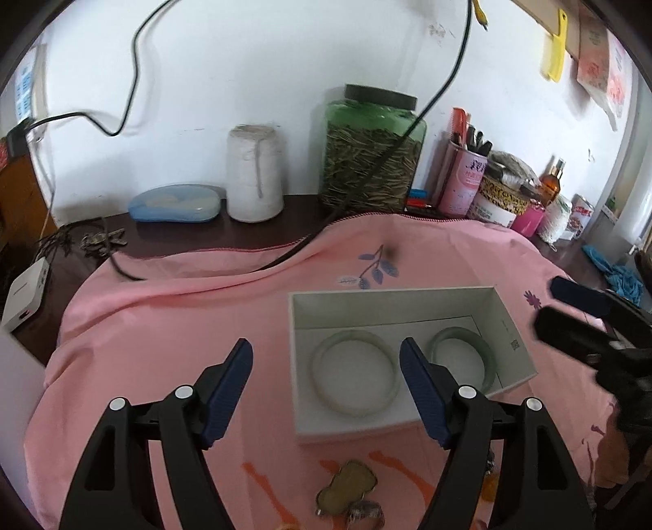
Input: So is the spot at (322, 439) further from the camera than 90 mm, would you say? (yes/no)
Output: Yes
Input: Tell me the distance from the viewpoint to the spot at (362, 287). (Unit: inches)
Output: 9.5
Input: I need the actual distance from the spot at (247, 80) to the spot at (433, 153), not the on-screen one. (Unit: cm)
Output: 29.1
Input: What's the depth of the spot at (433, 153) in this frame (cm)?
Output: 33.6
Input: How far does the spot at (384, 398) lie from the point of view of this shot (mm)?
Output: 163
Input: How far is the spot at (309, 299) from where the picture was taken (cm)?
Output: 17.4
